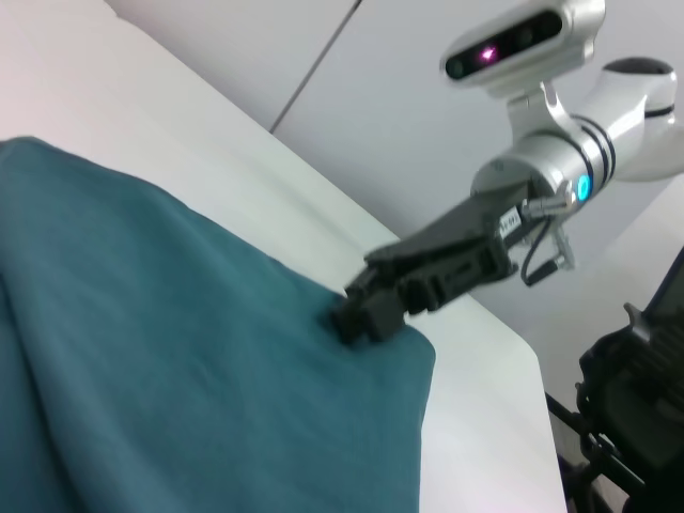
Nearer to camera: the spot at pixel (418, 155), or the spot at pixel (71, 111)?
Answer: the spot at pixel (71, 111)
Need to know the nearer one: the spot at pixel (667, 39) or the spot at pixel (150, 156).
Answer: the spot at pixel (150, 156)
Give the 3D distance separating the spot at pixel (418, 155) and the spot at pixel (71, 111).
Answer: 39.5 cm
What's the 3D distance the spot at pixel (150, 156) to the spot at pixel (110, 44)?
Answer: 20.7 cm
